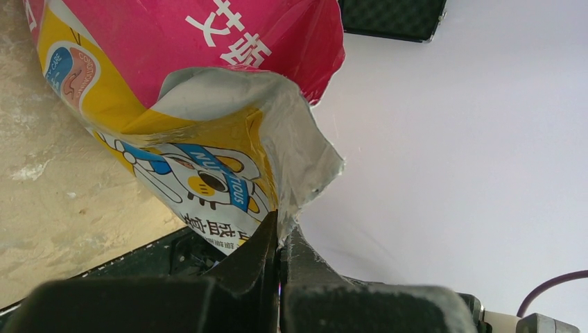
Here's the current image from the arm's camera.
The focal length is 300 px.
Q1. Could you check which is nearer to the camera, the point at 111,169 or the point at 346,53?
A1. the point at 111,169

Q2. Could you check which is nearer to the camera, the point at 104,216 or the point at 392,156?
A2. the point at 104,216

Q3. How far from the camera would you say the point at 381,23 is?
A3. about 0.622 m

Q4. need distance the point at 346,53 to the point at 381,23
A4. about 0.104 m

Q5. Any idea how far the point at 400,106 is from the point at 104,216?
A5. about 0.599 m

Q6. Tell me the distance from the viewpoint to the point at 532,140.
A6. about 0.590 m

